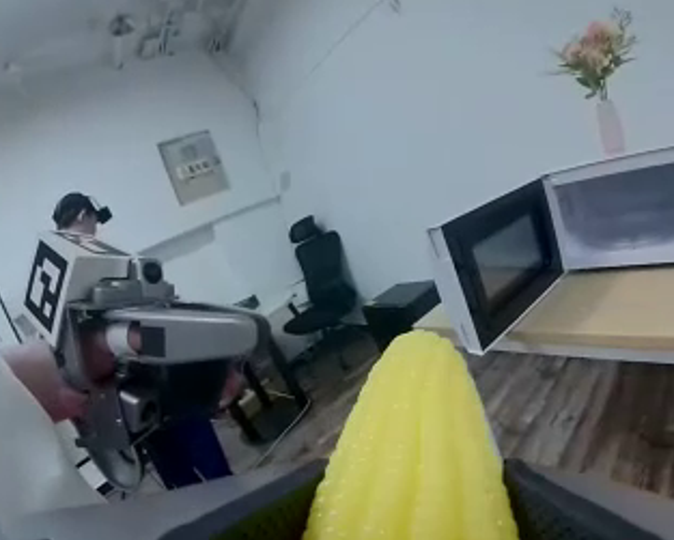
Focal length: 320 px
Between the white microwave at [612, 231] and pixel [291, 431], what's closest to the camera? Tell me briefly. That's the white microwave at [612, 231].
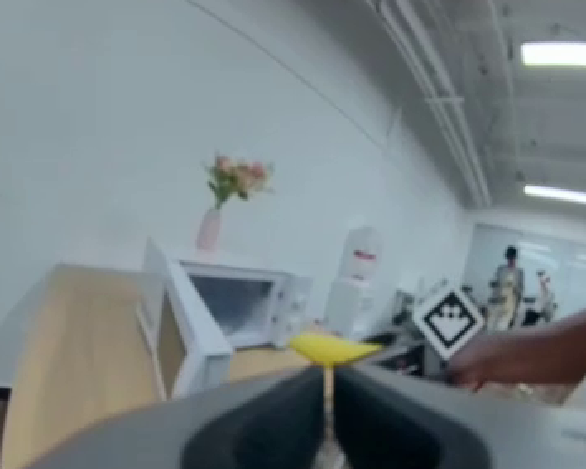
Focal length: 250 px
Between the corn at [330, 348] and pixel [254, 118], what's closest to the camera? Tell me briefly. That's the corn at [330, 348].
